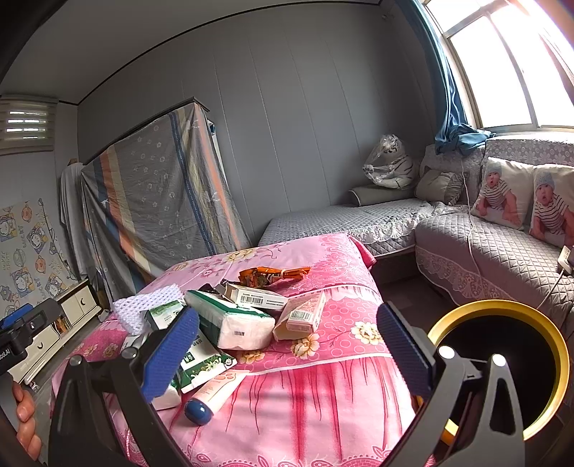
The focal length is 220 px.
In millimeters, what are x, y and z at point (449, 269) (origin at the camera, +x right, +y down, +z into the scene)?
(729, 113, 787)

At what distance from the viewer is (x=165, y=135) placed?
4.606 feet

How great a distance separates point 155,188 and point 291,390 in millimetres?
1802

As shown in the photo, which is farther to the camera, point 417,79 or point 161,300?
point 417,79

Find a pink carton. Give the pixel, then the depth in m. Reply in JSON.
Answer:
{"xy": [301, 316], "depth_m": 0.293}

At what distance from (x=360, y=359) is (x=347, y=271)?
25.3cm

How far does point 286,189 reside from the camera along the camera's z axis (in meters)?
2.057

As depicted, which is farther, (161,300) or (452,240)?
(452,240)

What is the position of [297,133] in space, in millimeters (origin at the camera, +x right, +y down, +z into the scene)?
(101, -1043, 1903)

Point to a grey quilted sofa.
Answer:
(484, 252)

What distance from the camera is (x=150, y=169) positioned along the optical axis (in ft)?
4.844

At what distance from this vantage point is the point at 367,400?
173 mm

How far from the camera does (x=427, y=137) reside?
1845 mm

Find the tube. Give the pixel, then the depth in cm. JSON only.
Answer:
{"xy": [215, 393], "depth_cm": 20.0}

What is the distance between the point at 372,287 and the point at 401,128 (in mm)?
2177

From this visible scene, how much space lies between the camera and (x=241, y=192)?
6.743 ft

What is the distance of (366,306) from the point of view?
1.123 feet

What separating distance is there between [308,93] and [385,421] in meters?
2.313

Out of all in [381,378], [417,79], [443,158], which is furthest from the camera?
[417,79]

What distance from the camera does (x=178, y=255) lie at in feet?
5.471
